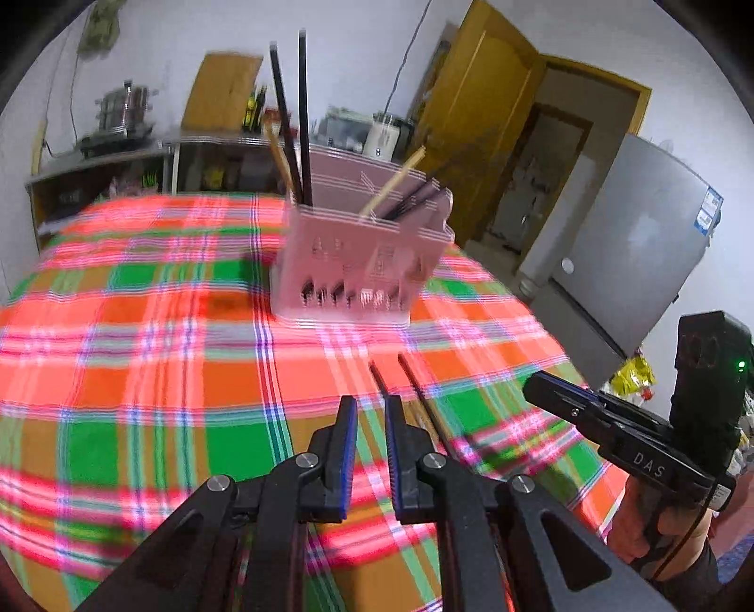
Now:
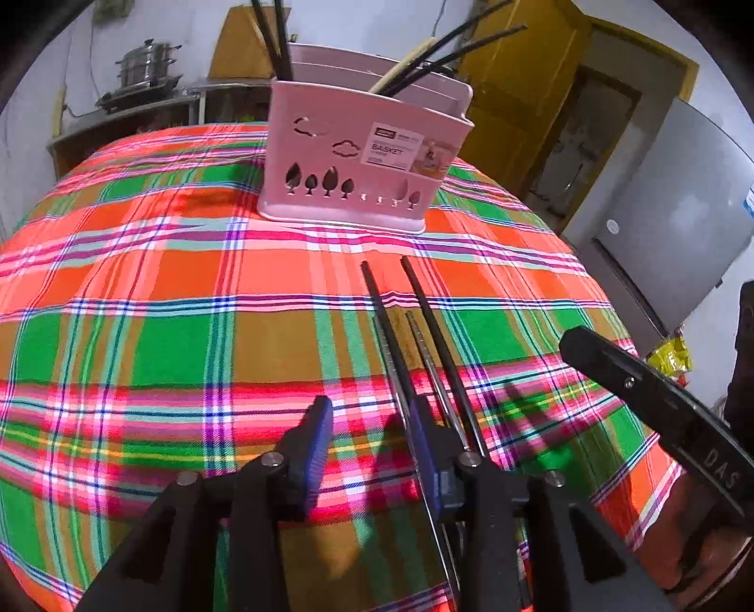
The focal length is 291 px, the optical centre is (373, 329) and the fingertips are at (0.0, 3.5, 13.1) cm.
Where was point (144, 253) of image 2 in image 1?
[186, 363]
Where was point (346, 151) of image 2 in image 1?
[352, 267]
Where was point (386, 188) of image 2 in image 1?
[382, 294]
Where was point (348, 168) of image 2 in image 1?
[353, 280]
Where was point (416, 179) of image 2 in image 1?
[406, 285]
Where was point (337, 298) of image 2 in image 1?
[358, 397]
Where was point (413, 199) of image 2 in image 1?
[403, 300]
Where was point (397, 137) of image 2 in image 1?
[394, 255]
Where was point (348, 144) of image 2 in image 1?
[355, 261]
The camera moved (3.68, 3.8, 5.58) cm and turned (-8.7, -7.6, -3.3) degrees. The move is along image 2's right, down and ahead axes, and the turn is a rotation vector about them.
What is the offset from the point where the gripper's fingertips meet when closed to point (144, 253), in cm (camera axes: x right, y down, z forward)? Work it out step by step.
Match in image 1: (186, 363)
Lens distortion: too large to triangulate
Depth ≈ 14.5 cm
Right of the camera ≈ -15.4 cm
Down from the camera ≈ -5.1 cm
From the fingertips = (right, down, depth) − fingertips = (-15.4, -5.1, 14.5) − (0.0, 3.5, 13.1) = (-15.4, -8.6, 1.4) cm
Between the fingers? no
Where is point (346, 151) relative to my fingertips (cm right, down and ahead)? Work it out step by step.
Match in image 1: (352, 267)
Lens distortion: too large to triangulate
Depth ≈ 17.4 cm
Right of the camera ≈ -1.9 cm
Down from the camera ≈ -12.4 cm
From the fingertips = (right, down, depth) − fingertips = (-1.9, -12.4, 17.4) − (0.0, 3.5, 13.1) = (-1.9, -15.9, 4.3) cm
Between the fingers? no
